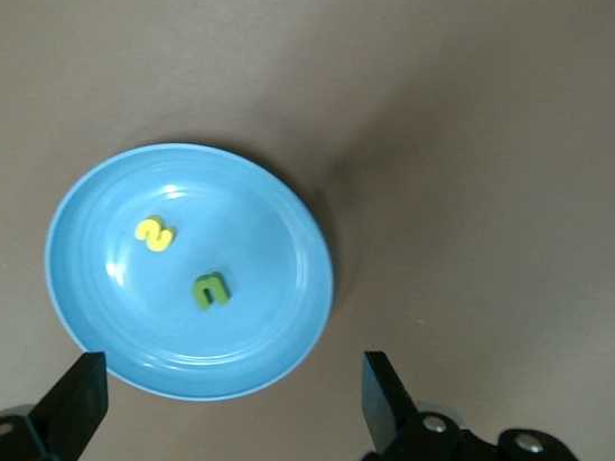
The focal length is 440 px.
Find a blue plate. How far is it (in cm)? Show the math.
Position in the image: (188, 265)
Opposite edges: (46, 272), (332, 272)
Size in the image = 332 − 46 = 286 px
Actual size ≈ 19.6 cm
Depth = focal length × actual size ÷ size in the image = 440 × 19.6 ÷ 286 = 30.2 cm
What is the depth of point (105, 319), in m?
0.32
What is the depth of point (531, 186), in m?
0.29
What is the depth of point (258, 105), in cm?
28.3
